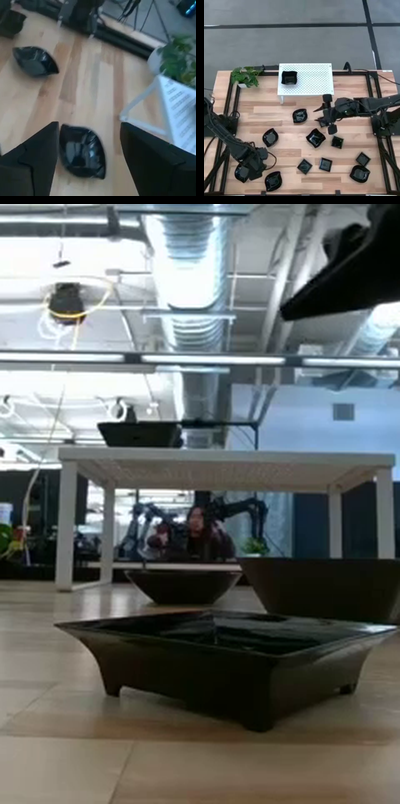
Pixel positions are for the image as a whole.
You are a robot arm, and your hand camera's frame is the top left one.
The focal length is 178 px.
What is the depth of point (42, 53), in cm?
40.1
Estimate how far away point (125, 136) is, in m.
0.096
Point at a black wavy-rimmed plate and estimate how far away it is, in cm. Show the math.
Position in the image: (83, 151)
Edge pixels: (80, 176), (85, 127)
Size in pixels = √((85 − 80)² + (176 − 127)²) = 49 px
Real size ≈ 8.4 cm
Distance from the camera = focal length × real size ÷ size in pixels = 178 × 8.4 ÷ 49 = 30.5 cm
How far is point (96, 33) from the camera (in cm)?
56.5
